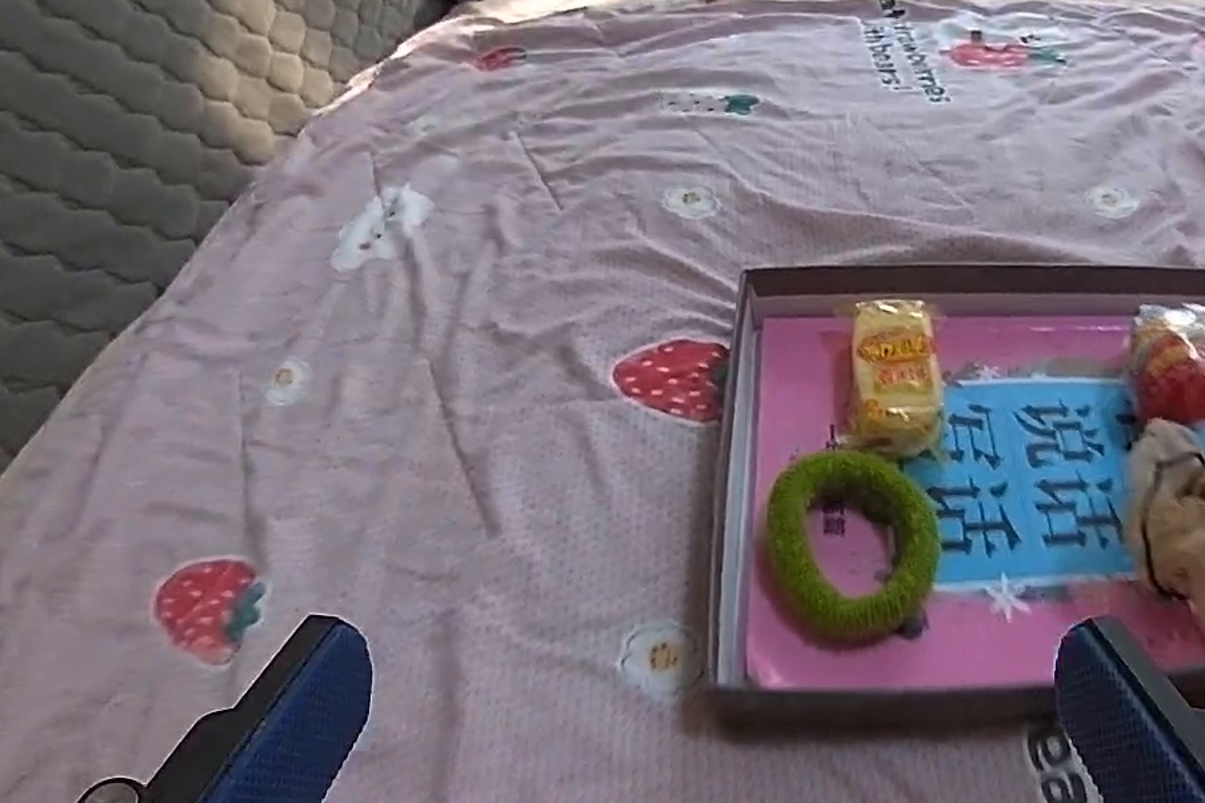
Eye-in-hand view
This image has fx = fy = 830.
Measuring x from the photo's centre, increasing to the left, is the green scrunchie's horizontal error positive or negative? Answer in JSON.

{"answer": "negative"}

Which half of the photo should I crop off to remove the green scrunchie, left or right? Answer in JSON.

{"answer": "right"}

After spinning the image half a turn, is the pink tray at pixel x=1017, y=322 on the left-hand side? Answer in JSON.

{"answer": "yes"}

